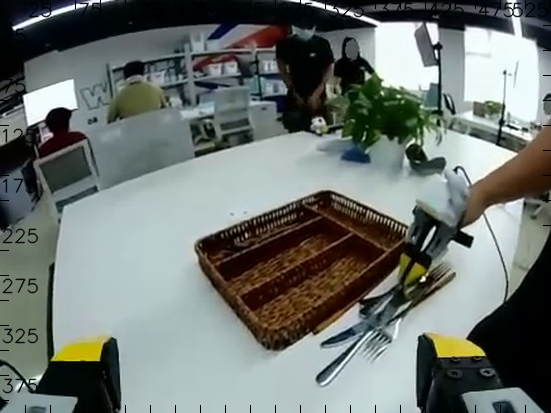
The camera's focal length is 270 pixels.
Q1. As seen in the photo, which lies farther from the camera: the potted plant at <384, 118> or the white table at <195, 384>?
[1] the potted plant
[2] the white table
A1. [1]

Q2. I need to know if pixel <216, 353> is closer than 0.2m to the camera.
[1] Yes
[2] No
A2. [2]

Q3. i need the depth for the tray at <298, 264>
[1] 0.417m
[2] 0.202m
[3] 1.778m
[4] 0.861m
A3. [1]

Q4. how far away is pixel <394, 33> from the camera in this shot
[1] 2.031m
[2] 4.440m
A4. [2]

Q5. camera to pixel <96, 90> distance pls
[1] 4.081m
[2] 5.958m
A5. [1]

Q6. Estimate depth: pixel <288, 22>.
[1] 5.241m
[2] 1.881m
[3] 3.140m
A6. [1]

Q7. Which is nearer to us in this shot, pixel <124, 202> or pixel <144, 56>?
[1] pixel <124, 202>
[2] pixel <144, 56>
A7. [1]

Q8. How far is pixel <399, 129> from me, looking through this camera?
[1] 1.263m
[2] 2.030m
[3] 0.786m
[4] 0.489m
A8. [3]

